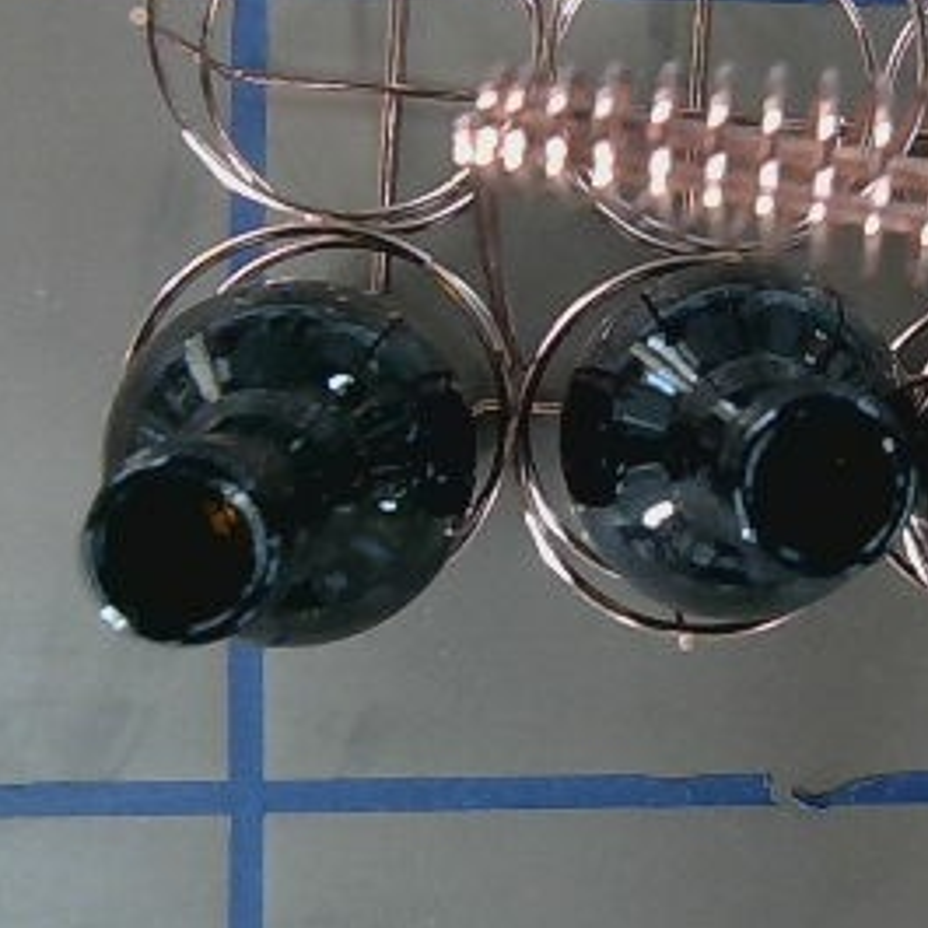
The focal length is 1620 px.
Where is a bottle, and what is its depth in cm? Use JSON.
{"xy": [285, 492], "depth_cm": 22.2}
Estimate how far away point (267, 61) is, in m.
0.46
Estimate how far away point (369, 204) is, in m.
0.47
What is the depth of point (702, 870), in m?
0.48
